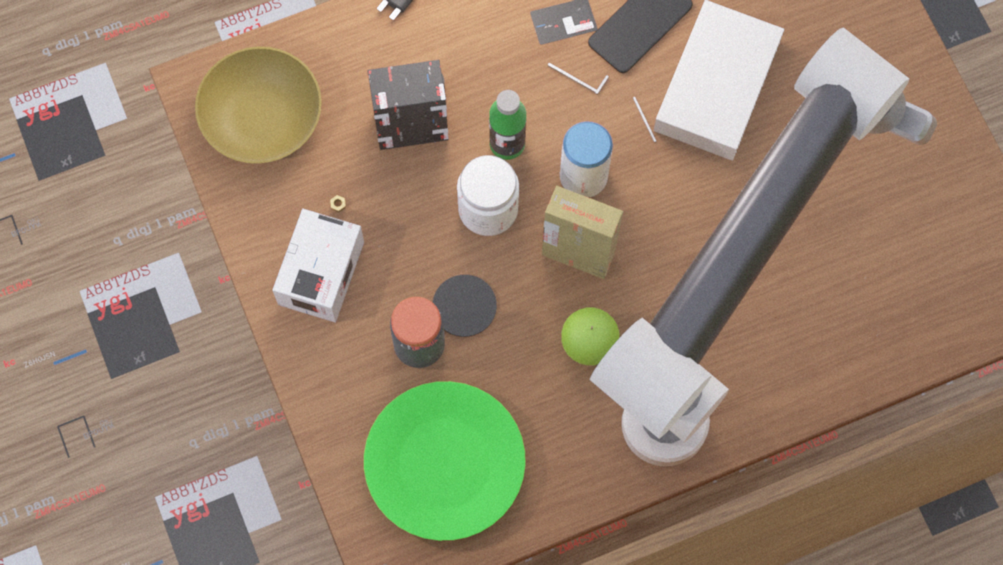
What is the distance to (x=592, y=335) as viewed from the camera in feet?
7.78

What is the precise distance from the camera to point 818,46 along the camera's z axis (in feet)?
8.44

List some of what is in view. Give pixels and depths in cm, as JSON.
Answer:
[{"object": "hex key", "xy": [579, 82], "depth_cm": 255.0}, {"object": "box", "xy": [319, 265], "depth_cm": 240.0}]

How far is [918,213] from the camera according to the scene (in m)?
2.50

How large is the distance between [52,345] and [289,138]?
78.8 centimetres

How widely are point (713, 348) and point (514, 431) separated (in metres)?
0.29

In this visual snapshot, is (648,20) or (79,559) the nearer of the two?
(648,20)

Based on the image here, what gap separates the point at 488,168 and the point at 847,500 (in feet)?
2.15

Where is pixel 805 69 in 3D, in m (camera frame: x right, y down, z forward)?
(0.337, -0.235, 2.012)

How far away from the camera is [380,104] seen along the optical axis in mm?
2389

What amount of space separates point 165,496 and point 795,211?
142.4 cm

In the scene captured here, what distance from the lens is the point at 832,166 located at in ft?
8.26

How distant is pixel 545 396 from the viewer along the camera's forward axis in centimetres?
241.8

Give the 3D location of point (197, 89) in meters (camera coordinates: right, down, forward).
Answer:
(-0.427, -0.270, 2.549)

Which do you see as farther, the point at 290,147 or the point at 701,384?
the point at 290,147

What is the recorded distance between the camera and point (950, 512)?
299.6 centimetres

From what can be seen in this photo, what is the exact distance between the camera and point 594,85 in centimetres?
255.4

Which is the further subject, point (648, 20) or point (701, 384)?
point (648, 20)
